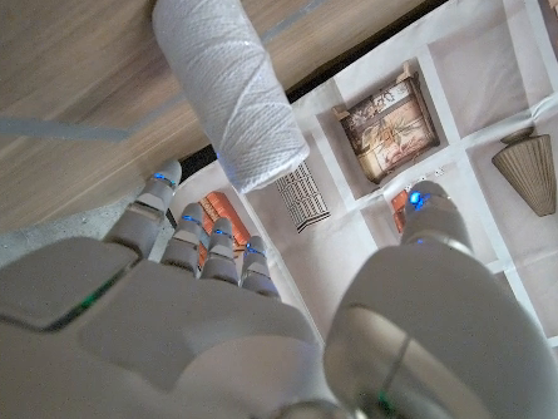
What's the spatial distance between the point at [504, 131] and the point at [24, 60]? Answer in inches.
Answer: 21.7 in
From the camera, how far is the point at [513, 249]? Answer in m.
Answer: 0.464 m
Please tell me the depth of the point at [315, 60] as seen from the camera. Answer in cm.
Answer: 39.1 cm
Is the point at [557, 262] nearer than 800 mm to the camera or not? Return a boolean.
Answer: True
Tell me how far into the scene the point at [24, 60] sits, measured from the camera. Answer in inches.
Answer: 5.2 in
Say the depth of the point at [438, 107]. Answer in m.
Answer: 0.436 m
